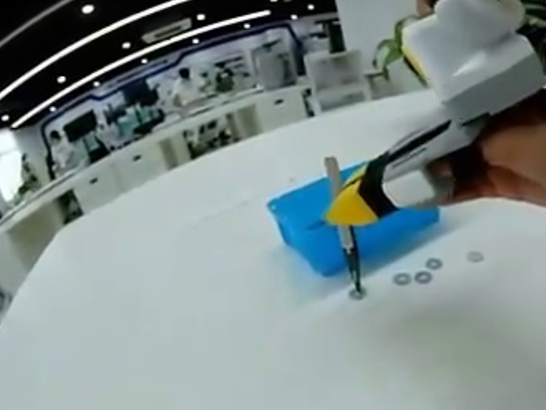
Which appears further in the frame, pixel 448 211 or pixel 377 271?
pixel 448 211

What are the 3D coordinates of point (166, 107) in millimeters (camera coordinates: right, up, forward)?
(-1707, 1565, 5238)

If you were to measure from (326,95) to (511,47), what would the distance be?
2855mm

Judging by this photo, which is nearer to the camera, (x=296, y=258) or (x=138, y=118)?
(x=296, y=258)

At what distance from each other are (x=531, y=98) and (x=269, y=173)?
563 mm

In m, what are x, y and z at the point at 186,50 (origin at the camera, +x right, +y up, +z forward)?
(-1.463, 2.475, 5.141)

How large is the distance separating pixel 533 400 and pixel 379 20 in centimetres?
364.4

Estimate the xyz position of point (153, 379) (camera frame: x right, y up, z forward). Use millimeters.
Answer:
(-117, -150, 280)

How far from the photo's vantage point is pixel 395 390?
194 millimetres

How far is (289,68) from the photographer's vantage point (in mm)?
3355

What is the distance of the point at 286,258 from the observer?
15.44 inches

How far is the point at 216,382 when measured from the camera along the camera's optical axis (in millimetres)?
254

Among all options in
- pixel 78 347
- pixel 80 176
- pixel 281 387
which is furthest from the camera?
pixel 80 176

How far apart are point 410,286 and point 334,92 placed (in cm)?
280.0

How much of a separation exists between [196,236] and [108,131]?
537.6cm

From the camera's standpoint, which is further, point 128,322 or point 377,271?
point 128,322

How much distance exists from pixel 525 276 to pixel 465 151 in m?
0.15

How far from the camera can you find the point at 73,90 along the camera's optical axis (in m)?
4.92

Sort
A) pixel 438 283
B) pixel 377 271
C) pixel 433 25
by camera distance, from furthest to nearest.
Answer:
pixel 377 271
pixel 438 283
pixel 433 25

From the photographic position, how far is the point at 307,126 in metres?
1.04

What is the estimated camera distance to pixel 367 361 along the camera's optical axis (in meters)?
0.23

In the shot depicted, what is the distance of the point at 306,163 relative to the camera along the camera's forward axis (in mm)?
692

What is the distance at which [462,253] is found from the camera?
0.30 m
